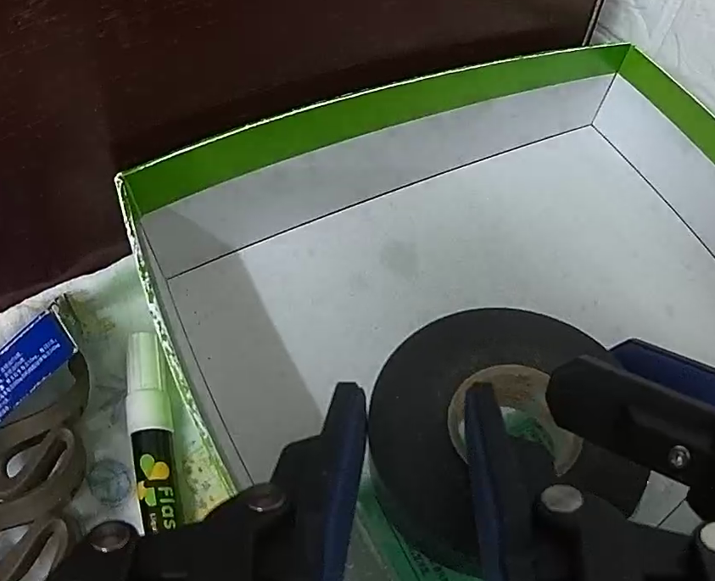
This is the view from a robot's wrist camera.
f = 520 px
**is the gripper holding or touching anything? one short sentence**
It isn't holding anything clearly, but one finger is over the hole of the black tape roll and may be touching it.

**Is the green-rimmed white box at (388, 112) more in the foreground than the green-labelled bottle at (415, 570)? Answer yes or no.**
No.

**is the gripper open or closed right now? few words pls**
open, jaws apart

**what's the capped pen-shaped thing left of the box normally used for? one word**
marking

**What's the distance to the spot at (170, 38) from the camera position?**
I'd estimate 0.148 m.

